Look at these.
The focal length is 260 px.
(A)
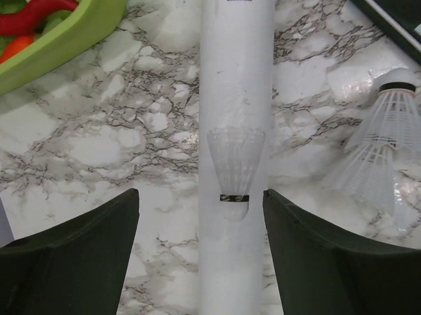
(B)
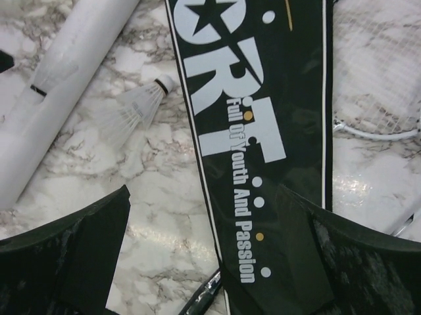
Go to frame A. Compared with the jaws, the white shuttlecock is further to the right in the image.
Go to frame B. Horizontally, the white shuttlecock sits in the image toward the left.
